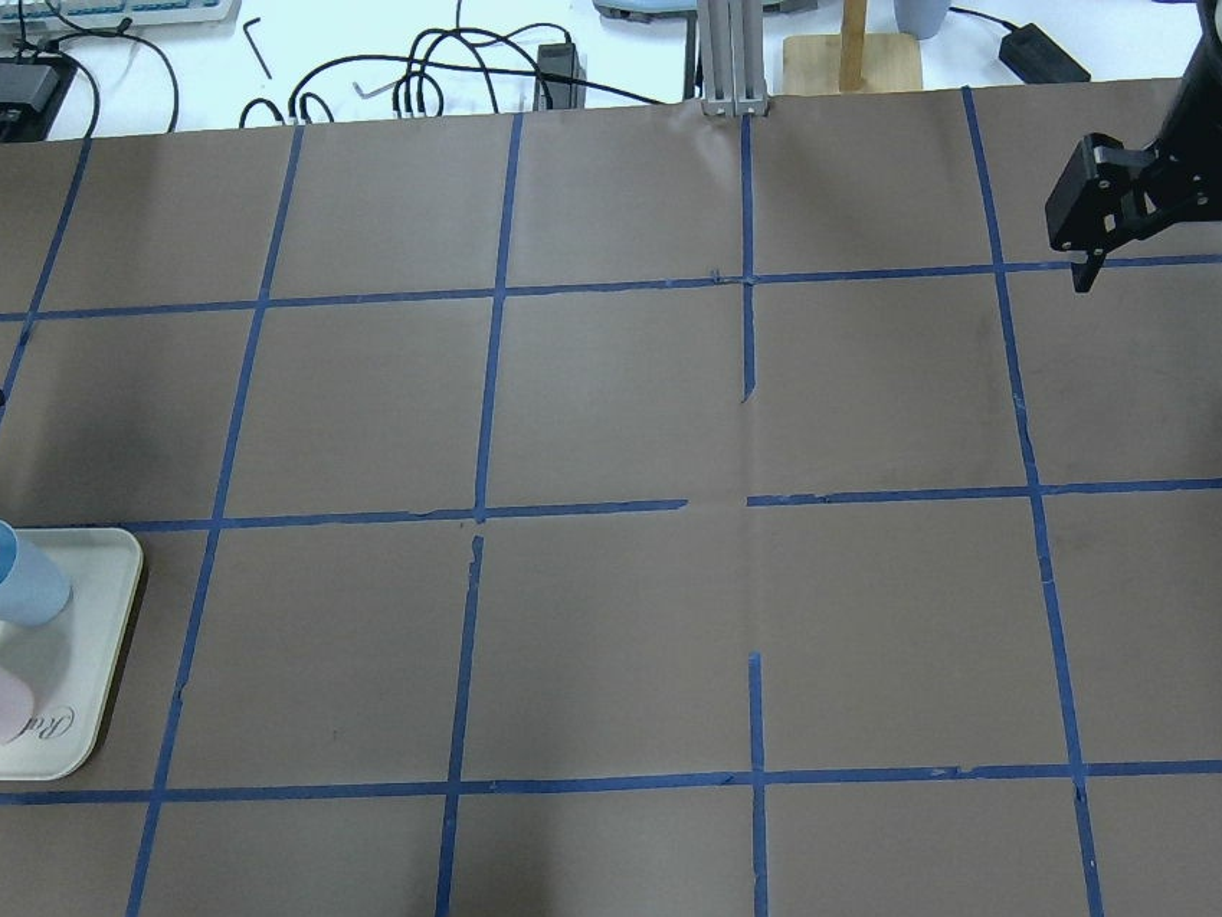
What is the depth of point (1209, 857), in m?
0.74
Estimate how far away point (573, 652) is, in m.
0.84
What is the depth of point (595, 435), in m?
0.92
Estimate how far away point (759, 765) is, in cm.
78.8
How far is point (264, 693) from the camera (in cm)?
83.5
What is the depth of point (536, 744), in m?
0.80
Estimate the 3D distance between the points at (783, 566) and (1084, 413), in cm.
30.7
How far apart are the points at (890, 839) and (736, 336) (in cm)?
47.4
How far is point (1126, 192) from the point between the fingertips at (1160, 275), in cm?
7.7
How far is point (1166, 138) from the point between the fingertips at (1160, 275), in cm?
12.4
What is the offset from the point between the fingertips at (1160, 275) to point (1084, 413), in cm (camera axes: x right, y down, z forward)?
7.2, 4.5, 32.8
